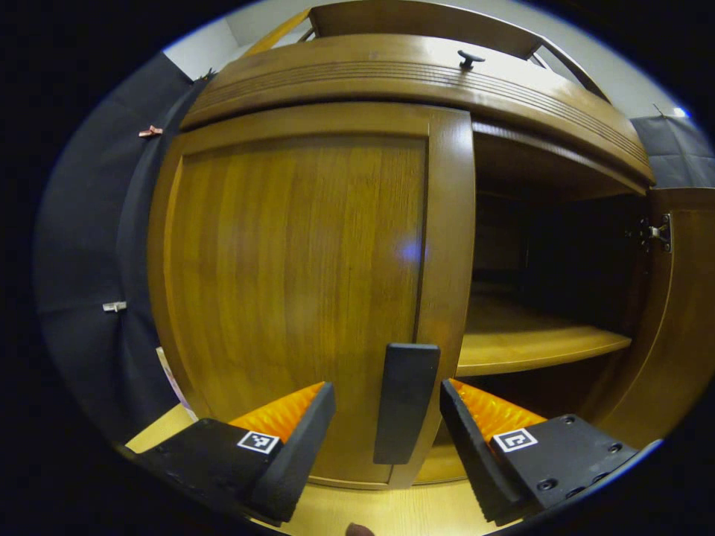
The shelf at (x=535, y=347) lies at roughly 17.2 centimeters from the camera.
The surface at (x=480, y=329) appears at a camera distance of 24.2 centimeters.
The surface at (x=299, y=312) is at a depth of 16.1 centimeters.
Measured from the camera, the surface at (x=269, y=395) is 17.5 centimeters away.
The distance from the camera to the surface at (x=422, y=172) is 14.3 centimeters.
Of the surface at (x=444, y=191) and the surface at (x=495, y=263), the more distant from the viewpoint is the surface at (x=495, y=263).
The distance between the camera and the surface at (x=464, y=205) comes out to 14.1 centimeters.
